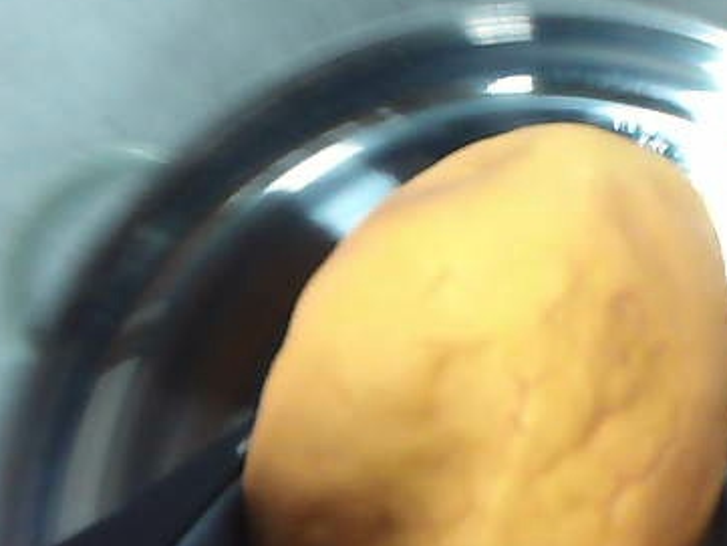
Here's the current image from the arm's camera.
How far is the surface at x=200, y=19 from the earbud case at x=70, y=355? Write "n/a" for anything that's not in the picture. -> n/a
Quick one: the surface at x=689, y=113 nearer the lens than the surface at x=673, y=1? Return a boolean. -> True
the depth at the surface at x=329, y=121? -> Around 24.5 cm
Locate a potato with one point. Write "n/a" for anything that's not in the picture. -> x=496, y=432
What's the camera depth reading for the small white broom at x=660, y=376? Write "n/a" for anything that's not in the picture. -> n/a
